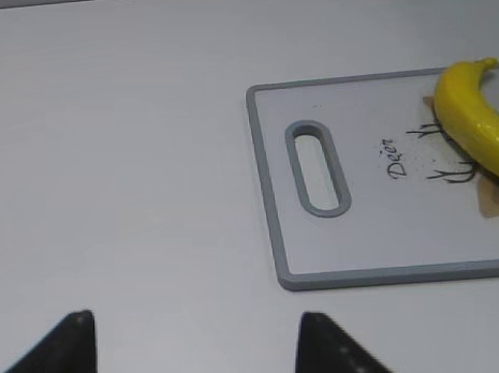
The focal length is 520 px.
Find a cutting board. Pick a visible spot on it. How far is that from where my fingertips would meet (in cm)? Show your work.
Where the fingertips would meet: at (194, 353), depth ≈ 12.0 cm
Cutting board: at (290, 239), depth ≈ 39.7 cm
Forward = object depth − fingertip depth = 39.7 − 12.0 = 27.7 cm
Right of the fingertips ≈ 7.7 cm
Down from the fingertips ≈ -1.1 cm
Total distance = √(forward² + right² + down²) = √(27.7² + 7.7² + (-1.1)²) = 28.8 cm
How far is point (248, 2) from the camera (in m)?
0.621
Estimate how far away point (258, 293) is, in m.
0.377
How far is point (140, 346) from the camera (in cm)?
35.8
